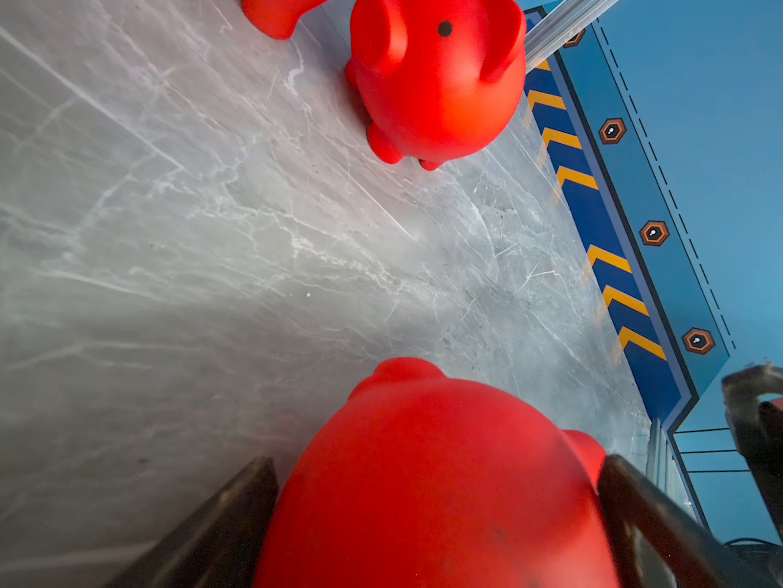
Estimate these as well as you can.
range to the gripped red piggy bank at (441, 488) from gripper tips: 2.9 centimeters.
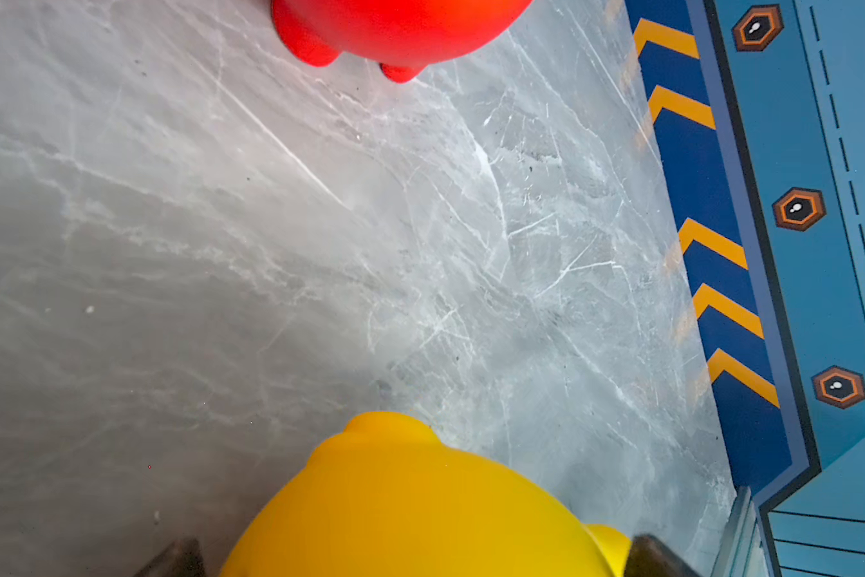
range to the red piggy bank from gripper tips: 14.2 centimeters.
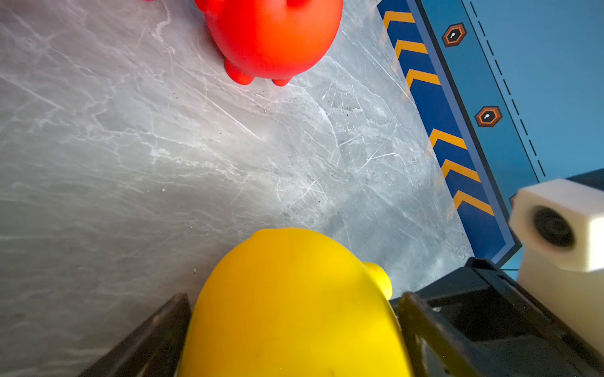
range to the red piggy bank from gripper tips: 15.4 centimeters.
